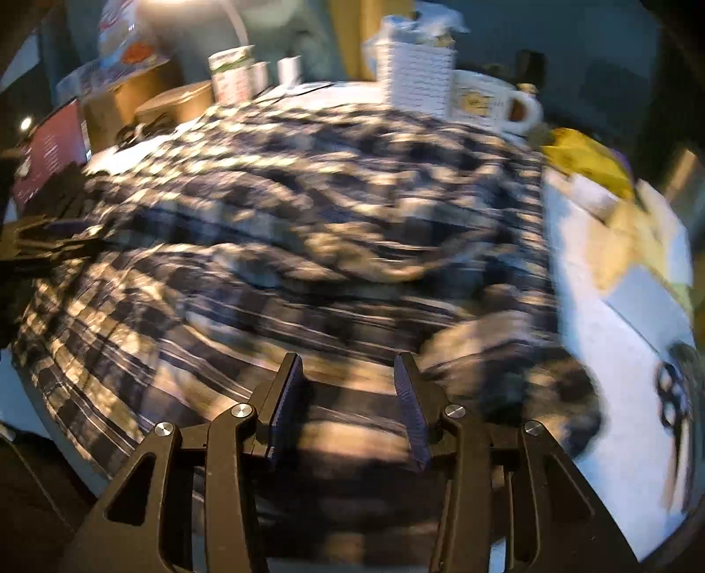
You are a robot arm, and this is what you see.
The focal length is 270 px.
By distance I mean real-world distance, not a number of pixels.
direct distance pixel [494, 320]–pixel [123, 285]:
243 mm
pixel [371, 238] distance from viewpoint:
162 mm
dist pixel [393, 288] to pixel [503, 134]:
354 mm
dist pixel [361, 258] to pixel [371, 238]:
23 mm
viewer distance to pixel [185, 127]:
342 mm
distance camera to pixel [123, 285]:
150 mm
